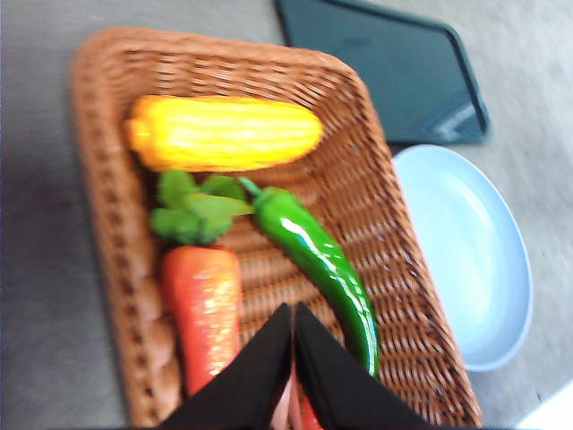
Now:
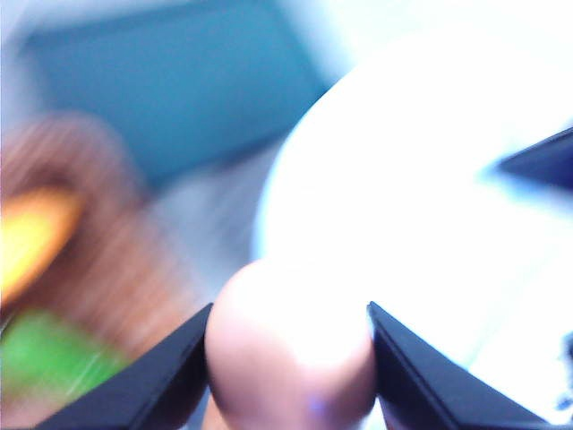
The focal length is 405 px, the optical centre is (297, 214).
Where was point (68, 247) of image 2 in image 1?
[300, 160]
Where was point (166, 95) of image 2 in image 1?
[372, 79]
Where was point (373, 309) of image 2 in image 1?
on the gripper
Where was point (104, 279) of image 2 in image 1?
[321, 195]
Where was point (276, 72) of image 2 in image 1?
[444, 95]
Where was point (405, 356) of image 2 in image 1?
on the gripper
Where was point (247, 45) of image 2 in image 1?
[428, 67]
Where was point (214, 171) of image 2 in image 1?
[394, 150]
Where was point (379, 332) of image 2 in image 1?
on the gripper
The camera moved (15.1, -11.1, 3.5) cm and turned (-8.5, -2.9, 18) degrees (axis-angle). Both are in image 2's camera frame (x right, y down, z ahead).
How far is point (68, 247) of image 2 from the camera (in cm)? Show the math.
Same point in image 1: (300, 160)
Lens distortion: small
Without the rotation = (300, 160) rotated by (8.5, 2.9, -18) degrees = (294, 97)
Parallax in x = 294 - 68 = 226 px
Pixels from centre = 294 - 297 = -3 px
Depth = (focal length * move right - pixels from centre * move ahead) / parallax = (405 * 15.1 - (-3) * 3.5) / 226 = (6115.5 - (-10.5)) / 226 = 6126 / 226 = 27.1 cm
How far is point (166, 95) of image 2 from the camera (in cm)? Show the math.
Same point in image 1: (372, 79)
Lens distortion: small
Without the rotation = (372, 79) rotated by (8.5, 2.9, -18) degrees = (340, -14)
Parallax in x = 340 - 166 = 174 px
Pixels from centre = 340 - 297 = 43 px
Depth = (focal length * move right - pixels from centre * move ahead) / parallax = (405 * 15.1 - 43 * 3.5) / 174 = (6115.5 - 150.5) / 174 = 5965 / 174 = 34.3 cm
